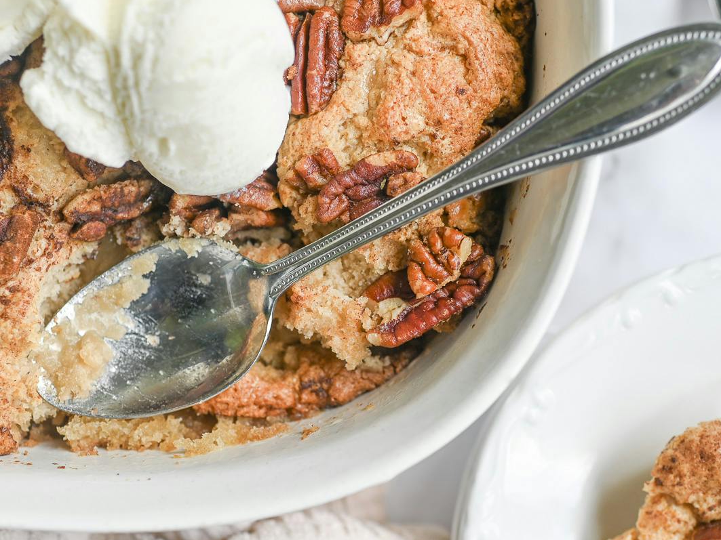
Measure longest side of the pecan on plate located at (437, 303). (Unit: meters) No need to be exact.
It's 0.04 m long.
